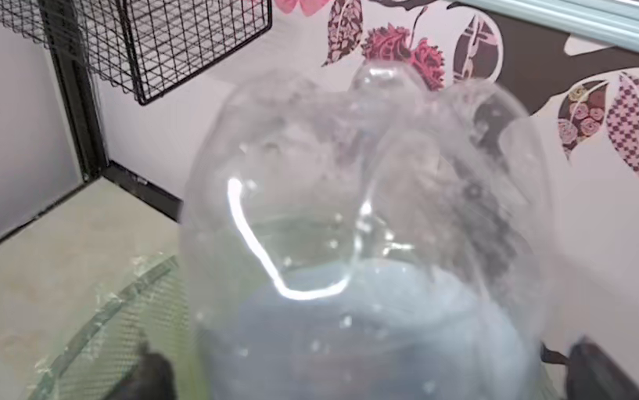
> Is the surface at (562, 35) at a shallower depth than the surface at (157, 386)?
no
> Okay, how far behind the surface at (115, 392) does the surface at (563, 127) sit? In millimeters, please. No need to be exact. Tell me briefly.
Around 323 mm deeper.
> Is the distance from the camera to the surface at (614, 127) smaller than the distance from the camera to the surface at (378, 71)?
yes
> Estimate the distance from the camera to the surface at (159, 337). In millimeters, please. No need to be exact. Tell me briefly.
Close to 344 mm.
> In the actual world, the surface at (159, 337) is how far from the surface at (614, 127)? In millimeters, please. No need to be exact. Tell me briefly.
approx 349 mm
